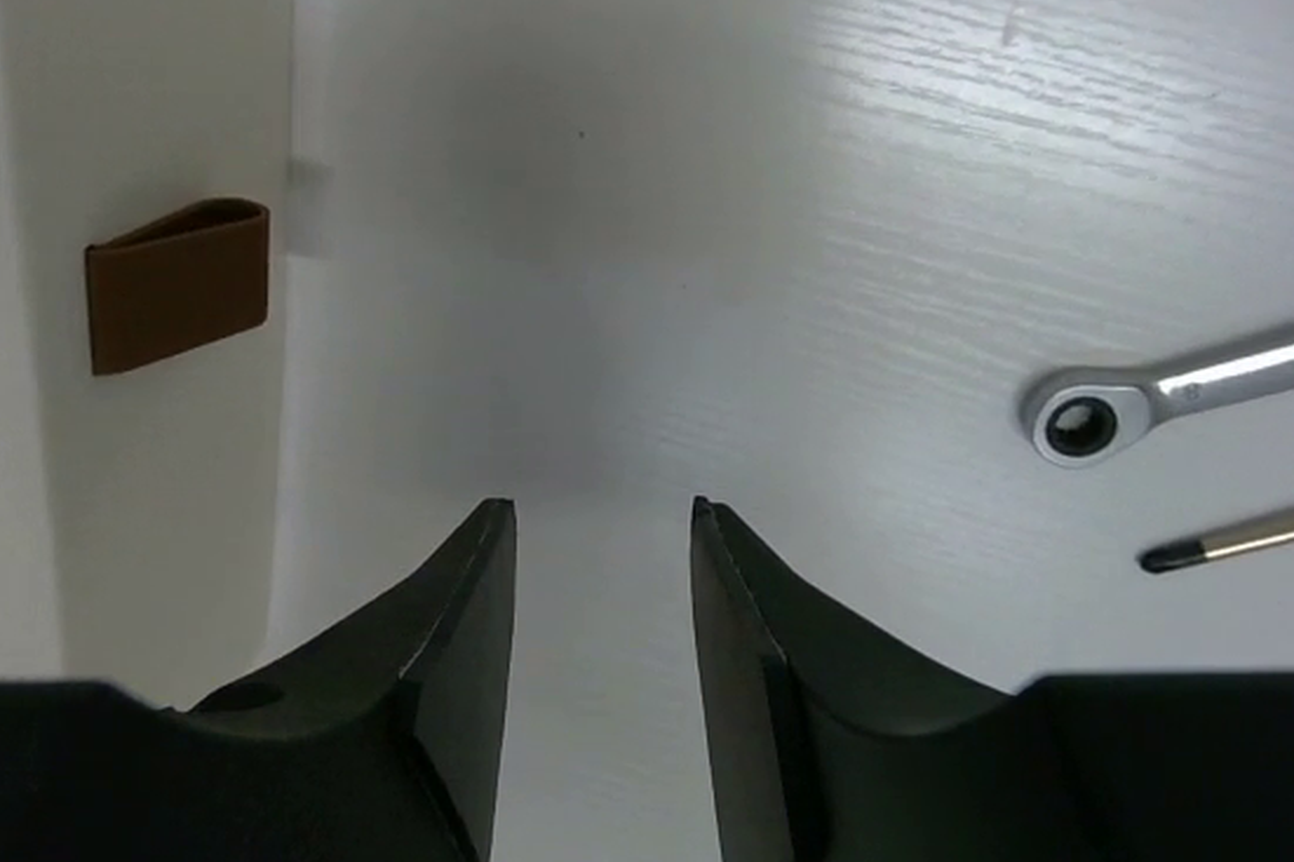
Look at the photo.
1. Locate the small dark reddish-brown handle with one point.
(182, 280)
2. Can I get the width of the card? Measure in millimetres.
This image doesn't seem to have a card in it.
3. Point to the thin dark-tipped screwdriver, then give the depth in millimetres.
(1245, 531), 187mm
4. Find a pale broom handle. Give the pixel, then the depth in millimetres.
I don't see the pale broom handle anywhere in the frame.
